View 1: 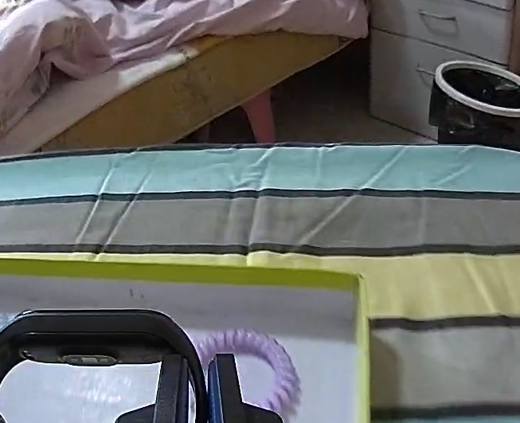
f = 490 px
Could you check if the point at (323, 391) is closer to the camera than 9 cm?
no
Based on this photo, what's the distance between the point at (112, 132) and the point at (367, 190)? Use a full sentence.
The Euclidean distance from the point at (112, 132) to the point at (367, 190) measures 63.5 cm.
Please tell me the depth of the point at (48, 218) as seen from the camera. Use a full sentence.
Looking through the camera, the point at (48, 218) is about 33.3 cm away.
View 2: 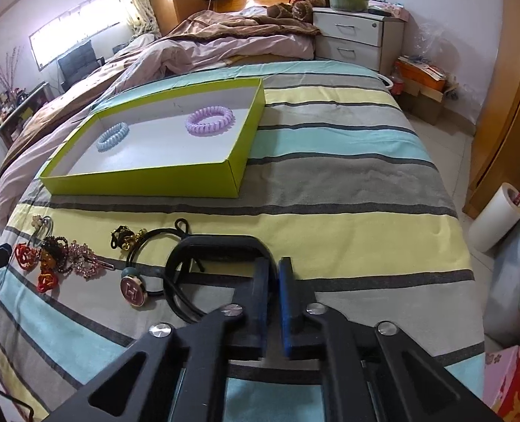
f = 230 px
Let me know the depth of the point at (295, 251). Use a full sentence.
The distance from the camera to the point at (295, 251) is 13.5 cm.
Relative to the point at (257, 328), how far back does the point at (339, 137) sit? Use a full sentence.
The additional distance from the camera to the point at (339, 137), beyond the point at (257, 328), is 12.0 cm.
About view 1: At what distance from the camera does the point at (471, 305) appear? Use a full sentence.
The estimated depth of the point at (471, 305) from the camera is 24.5 cm.
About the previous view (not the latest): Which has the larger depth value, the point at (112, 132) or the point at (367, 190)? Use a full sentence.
Depth comparison of the point at (112, 132) and the point at (367, 190): the farther is the point at (112, 132).
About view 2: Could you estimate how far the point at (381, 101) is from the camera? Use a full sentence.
The point at (381, 101) is at a depth of 23.0 cm.
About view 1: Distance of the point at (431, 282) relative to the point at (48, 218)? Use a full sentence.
The distance from the point at (48, 218) to the point at (431, 282) is 26.2 cm.
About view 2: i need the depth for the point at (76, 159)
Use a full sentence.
Looking through the camera, the point at (76, 159) is about 25.4 cm away.
